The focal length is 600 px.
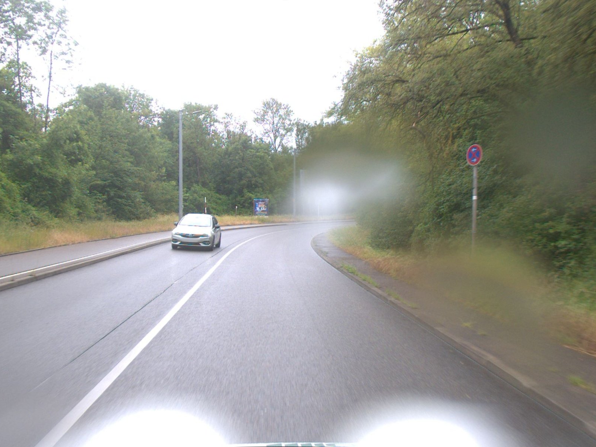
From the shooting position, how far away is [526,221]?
13.4m

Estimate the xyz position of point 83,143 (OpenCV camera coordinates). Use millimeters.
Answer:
(-12271, -4352, 34092)

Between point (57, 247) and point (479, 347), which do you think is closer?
point (479, 347)

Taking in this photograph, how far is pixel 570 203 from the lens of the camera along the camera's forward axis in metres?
12.8

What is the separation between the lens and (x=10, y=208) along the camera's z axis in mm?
24129

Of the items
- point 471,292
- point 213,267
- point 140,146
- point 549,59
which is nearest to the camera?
point 549,59

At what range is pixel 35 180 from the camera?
2860cm

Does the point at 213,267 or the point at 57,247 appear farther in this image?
the point at 57,247

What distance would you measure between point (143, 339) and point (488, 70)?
9395 millimetres

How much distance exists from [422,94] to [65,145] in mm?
21310

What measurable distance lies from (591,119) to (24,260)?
1486cm

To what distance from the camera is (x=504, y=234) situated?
13356 mm

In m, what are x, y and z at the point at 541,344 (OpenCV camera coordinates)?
(2.90, 1.38, 7.25)

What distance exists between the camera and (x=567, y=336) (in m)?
7.47

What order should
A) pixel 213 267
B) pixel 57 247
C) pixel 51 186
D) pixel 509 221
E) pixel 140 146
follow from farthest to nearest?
pixel 140 146, pixel 51 186, pixel 57 247, pixel 213 267, pixel 509 221

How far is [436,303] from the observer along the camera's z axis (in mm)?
10776

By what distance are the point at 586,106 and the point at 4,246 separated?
1731 centimetres

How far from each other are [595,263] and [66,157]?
2679 centimetres

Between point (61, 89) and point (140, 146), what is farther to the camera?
point (140, 146)

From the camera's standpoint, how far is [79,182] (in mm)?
36952

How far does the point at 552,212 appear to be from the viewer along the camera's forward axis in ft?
41.9

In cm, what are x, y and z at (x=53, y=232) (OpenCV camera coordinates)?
(-1001, 34, 2436)

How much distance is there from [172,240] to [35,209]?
6.85 metres
